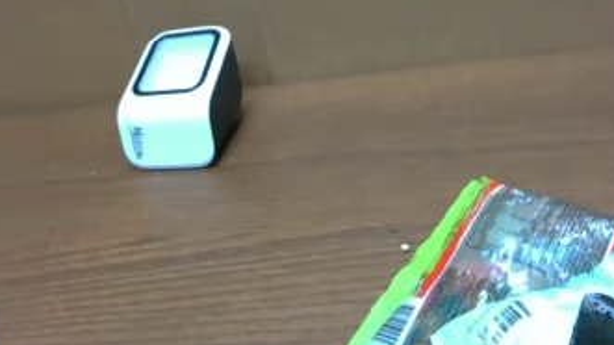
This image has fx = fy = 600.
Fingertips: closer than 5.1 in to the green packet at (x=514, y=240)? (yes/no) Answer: No
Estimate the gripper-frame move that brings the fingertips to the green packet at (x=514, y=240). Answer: Right by 4.7 in / down by 4.6 in / forward by 7.0 in
